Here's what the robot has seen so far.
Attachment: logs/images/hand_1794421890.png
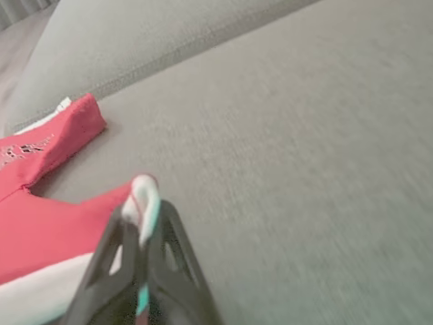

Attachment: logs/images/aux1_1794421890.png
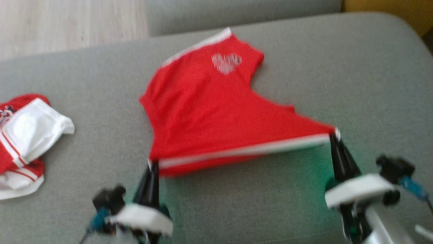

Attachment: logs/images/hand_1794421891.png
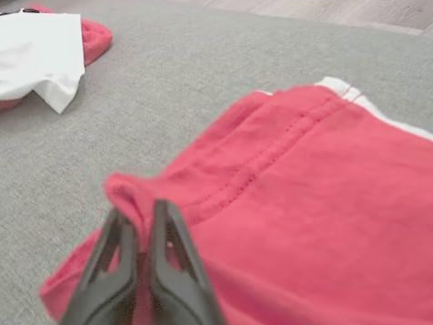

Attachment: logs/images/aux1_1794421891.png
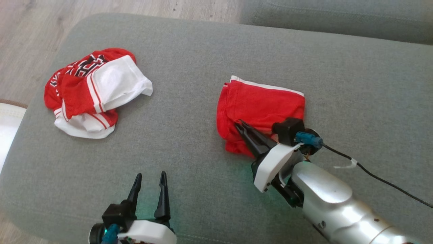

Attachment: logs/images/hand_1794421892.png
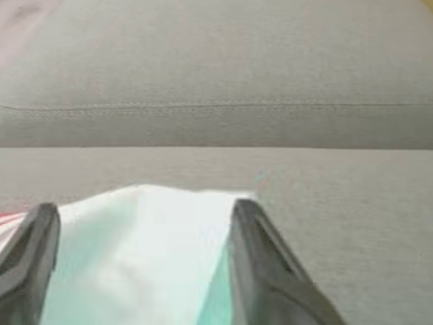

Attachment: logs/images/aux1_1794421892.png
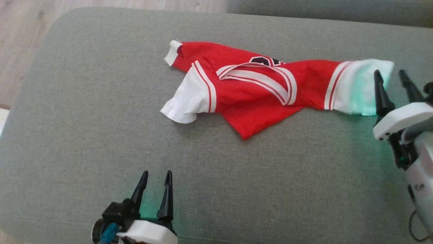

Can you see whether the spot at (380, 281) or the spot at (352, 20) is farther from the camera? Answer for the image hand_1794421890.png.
the spot at (352, 20)
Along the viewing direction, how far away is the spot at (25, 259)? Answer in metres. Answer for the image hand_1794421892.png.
around 0.085 m
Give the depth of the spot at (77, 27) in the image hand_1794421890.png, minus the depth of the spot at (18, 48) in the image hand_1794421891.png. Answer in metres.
0.420 m
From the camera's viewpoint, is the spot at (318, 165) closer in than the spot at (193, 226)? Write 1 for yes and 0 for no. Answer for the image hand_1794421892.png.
0
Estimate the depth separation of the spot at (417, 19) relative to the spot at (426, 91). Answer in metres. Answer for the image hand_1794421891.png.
around 0.885 m
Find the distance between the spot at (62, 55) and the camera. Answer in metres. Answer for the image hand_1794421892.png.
around 0.505 m
